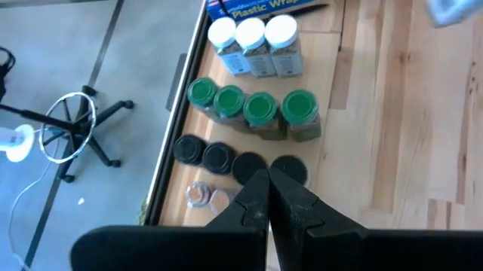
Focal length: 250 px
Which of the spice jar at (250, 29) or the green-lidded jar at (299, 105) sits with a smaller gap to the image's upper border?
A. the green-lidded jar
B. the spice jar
B
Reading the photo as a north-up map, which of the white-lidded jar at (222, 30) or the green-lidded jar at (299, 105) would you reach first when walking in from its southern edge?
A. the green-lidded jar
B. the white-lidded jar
A
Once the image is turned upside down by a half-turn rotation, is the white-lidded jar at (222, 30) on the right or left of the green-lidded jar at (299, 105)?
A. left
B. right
B
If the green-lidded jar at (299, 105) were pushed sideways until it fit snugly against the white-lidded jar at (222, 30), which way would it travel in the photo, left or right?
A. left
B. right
A
